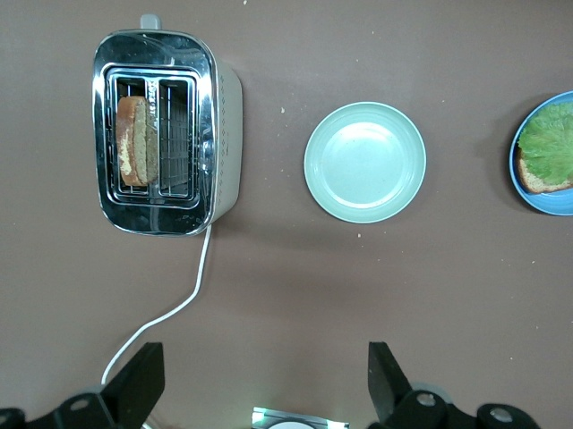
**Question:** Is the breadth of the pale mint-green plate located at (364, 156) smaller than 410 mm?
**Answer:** Yes.

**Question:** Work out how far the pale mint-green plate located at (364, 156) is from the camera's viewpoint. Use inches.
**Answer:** Approximately 22.9 in.

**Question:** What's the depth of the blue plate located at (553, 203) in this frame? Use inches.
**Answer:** Depth: 22.6 in.

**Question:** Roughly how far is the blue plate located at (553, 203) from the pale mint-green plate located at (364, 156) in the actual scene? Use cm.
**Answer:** 32.5 cm

